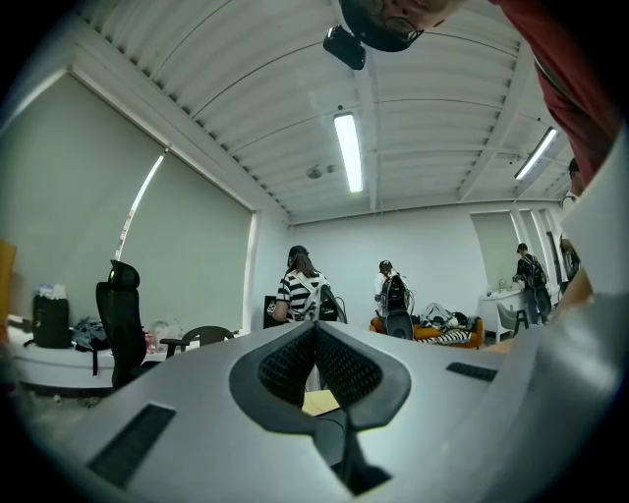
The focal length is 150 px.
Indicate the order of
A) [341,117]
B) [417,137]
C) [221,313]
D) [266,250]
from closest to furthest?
[341,117], [417,137], [221,313], [266,250]

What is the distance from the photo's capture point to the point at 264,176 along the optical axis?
92.37 inches

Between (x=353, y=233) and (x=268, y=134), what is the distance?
253.8 centimetres

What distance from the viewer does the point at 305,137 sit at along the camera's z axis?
1688 mm

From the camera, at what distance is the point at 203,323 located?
5.585ft

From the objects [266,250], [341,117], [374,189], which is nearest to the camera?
[341,117]

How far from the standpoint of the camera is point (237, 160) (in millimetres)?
2015

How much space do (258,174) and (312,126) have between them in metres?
1.224

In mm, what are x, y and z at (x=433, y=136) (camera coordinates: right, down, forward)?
(1580, -1547, 1361)

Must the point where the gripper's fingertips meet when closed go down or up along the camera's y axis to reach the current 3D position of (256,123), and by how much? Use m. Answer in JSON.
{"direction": "up", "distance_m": 1.703}

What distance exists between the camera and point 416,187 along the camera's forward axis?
225.8 centimetres

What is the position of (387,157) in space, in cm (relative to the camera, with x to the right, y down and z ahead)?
(105.4, -137.5, 183.2)

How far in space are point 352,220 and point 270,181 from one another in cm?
200.9

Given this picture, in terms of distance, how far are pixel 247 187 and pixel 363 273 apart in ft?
9.099

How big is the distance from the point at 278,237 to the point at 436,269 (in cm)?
338.8

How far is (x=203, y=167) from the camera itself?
163.8 cm

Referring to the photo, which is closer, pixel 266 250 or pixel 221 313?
pixel 221 313

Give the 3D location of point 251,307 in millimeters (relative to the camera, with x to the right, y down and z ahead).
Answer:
(-1118, 965, 2388)

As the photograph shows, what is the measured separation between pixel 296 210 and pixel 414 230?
8.648ft

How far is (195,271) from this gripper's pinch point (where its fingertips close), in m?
2.290

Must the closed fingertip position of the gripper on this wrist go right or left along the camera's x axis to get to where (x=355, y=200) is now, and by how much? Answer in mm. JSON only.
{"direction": "right", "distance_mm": 787}

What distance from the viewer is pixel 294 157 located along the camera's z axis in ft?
6.579

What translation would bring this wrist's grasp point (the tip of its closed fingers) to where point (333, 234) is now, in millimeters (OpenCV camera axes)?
(428, -469, 3384)

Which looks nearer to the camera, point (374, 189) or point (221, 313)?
point (221, 313)

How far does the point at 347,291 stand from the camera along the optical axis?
3013 millimetres

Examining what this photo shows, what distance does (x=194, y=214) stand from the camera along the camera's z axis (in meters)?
1.693

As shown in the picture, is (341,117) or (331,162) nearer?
(341,117)
